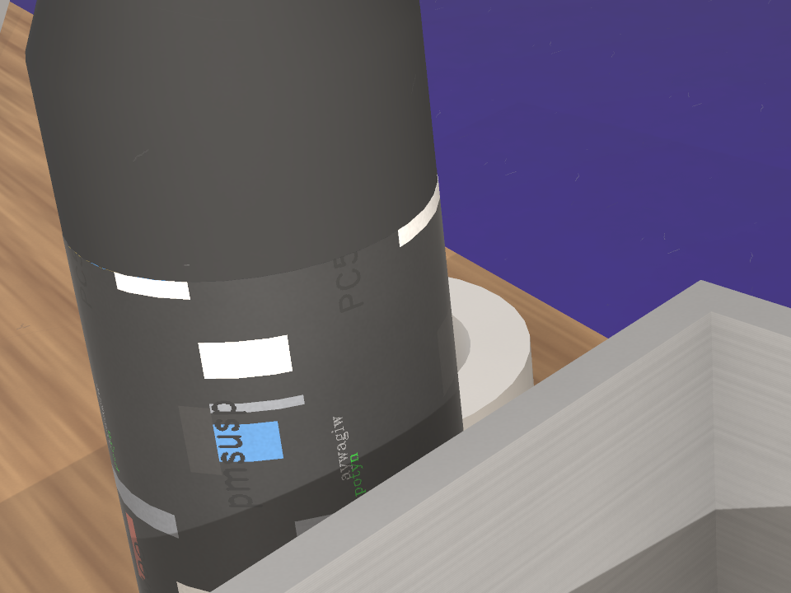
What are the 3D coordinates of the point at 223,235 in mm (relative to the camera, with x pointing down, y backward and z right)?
(-11, -308, -31)

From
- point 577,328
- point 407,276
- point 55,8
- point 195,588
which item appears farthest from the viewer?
point 577,328

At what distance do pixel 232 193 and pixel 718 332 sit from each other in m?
0.106

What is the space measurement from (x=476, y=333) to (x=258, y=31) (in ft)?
0.856

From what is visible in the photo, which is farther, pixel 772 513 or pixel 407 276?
pixel 772 513

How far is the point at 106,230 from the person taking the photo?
316mm

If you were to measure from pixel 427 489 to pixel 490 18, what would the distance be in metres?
2.510

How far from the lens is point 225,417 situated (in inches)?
12.85

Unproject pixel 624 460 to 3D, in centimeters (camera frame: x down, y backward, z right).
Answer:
(3.2, -33.7, 4.5)

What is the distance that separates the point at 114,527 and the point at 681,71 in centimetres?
205.1

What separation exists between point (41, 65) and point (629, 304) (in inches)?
62.34

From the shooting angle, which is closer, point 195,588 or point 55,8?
point 55,8

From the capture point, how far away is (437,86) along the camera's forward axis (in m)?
2.513

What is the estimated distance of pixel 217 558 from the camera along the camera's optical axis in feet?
1.127

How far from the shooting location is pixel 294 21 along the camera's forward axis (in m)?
0.298

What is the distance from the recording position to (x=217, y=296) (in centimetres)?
31.4

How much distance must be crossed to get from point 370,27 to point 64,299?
36.9 cm

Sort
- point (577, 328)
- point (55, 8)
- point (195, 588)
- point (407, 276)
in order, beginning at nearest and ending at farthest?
point (55, 8), point (407, 276), point (195, 588), point (577, 328)

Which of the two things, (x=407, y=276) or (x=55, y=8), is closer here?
(x=55, y=8)

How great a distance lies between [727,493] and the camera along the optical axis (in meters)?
0.363

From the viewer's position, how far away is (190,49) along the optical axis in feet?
0.968

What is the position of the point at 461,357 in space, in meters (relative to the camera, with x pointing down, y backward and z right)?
(0.020, -0.562, 0.021)

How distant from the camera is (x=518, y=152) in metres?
2.263
